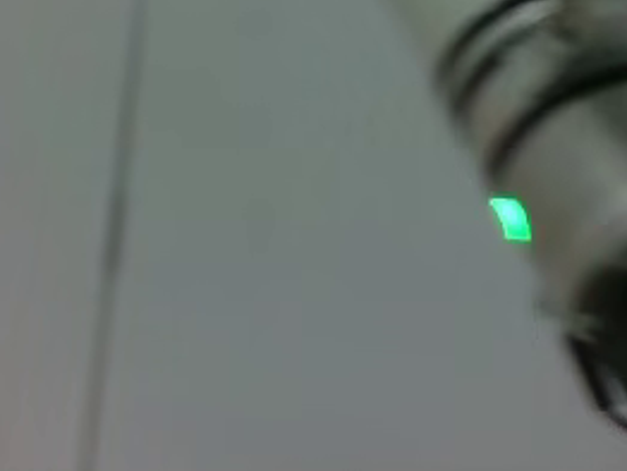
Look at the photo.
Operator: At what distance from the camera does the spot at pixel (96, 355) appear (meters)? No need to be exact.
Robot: 0.76 m
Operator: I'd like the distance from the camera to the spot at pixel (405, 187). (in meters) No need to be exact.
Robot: 0.79 m
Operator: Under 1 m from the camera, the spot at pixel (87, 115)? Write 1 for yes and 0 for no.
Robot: 1
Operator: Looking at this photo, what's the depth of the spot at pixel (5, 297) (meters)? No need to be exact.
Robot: 0.74 m
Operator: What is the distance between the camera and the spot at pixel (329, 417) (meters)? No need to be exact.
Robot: 0.80 m
